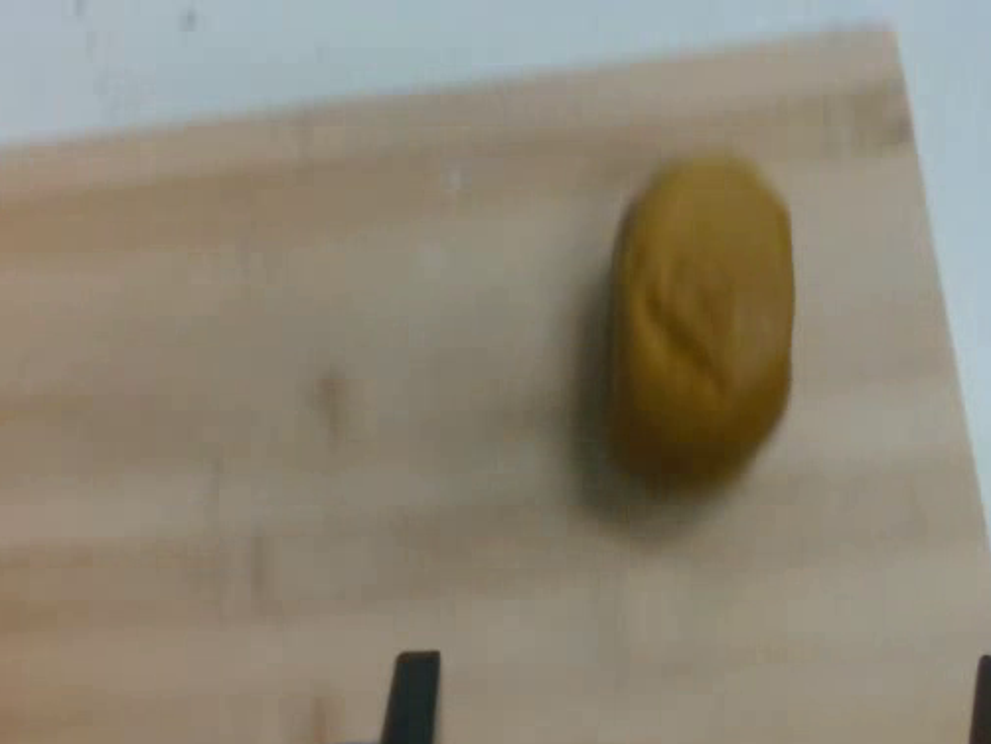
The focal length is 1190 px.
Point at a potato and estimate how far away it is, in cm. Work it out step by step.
Location: (703, 314)
Edges: (606, 323), (792, 328)
Size in pixels = sqrt((792 - 606)^2 + (328 - 323)^2) = 186 px
True size ≈ 5.1 cm
Distance = focal length * true size / size in pixels = 1190 * 5.1 / 186 = 32.6 cm
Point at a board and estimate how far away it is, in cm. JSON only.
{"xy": [168, 435], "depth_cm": 38.2}
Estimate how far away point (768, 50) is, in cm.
38.9
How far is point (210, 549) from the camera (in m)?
0.37
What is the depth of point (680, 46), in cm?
39.8
